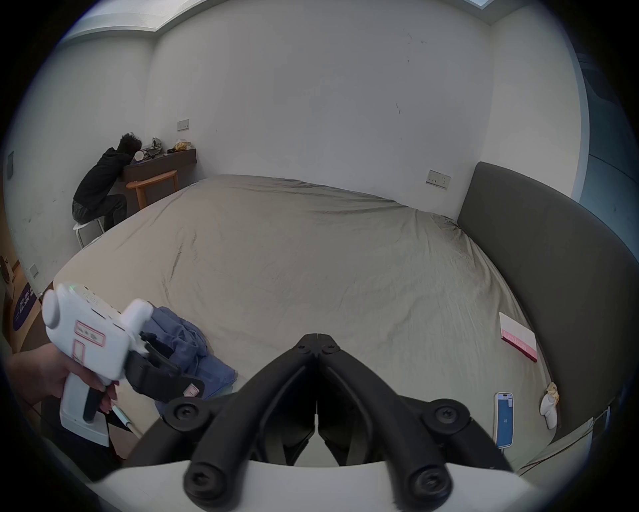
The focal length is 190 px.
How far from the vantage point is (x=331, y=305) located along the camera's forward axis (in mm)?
442

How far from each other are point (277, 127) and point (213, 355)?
1383 mm

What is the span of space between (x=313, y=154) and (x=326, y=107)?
343 mm

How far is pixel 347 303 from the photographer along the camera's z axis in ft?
1.489

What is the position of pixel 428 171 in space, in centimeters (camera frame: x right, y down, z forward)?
(75.3, -58.3, 108.0)

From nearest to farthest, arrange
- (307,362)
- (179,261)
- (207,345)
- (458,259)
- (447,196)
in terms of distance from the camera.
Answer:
(307,362) < (207,345) < (179,261) < (458,259) < (447,196)

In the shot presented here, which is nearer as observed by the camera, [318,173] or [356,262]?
[356,262]

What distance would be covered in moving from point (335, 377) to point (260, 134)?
1.516 m

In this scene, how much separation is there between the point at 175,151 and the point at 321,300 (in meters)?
1.784

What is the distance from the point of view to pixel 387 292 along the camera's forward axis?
501 millimetres

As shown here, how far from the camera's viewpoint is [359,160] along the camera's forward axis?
115.8 centimetres

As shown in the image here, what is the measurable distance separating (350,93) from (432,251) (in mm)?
1082

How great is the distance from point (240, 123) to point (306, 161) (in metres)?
0.627

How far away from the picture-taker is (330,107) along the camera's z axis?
989mm

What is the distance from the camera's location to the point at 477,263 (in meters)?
0.709

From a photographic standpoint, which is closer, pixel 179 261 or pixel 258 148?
pixel 179 261

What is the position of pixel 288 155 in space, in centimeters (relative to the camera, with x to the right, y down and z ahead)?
(-22.7, -72.6, 122.7)

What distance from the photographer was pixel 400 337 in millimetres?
383

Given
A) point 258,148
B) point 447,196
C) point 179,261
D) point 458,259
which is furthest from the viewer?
point 258,148

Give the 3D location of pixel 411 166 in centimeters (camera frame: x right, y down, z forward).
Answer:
(62.1, -60.8, 109.5)

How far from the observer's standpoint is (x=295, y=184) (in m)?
1.233

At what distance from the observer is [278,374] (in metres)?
0.068

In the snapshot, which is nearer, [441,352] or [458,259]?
[441,352]
